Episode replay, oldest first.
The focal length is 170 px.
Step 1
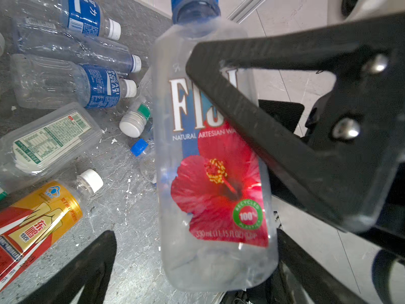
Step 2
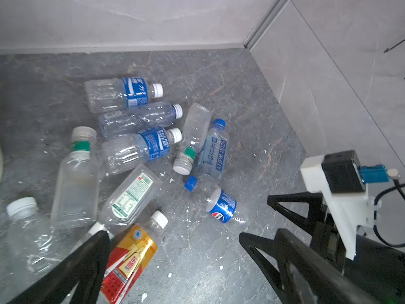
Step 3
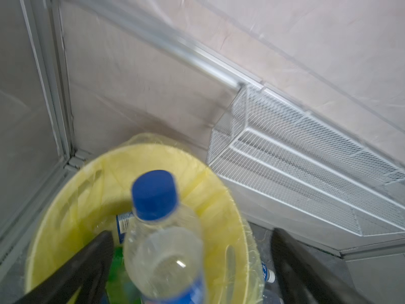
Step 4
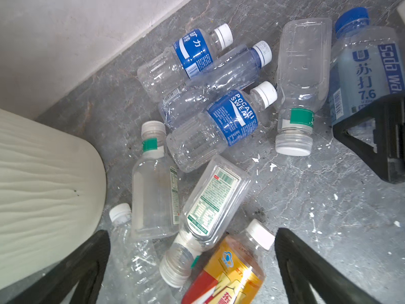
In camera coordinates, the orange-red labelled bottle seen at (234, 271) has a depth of 192 millimetres.
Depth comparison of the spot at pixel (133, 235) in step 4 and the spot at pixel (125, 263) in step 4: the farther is the spot at pixel (125, 263) in step 4.
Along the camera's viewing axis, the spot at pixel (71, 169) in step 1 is 245 millimetres out.
